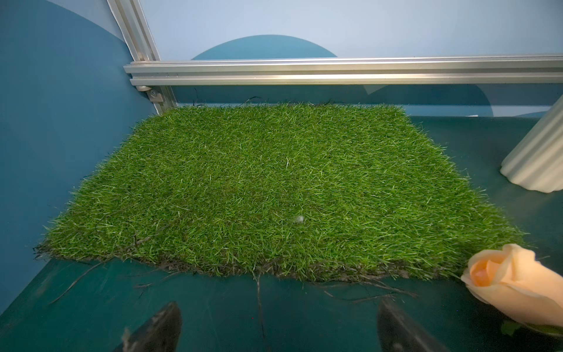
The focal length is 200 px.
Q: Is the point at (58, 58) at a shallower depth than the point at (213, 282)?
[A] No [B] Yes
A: A
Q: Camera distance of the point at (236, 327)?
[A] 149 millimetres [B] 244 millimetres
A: A
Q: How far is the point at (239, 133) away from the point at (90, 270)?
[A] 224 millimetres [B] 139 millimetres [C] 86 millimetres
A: A
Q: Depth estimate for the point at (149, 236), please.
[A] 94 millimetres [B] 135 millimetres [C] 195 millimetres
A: C
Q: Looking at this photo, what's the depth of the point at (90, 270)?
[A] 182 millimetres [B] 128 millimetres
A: A
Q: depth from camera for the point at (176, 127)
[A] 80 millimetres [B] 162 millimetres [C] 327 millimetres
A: C
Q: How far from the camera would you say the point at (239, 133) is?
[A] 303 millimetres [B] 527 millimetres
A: A
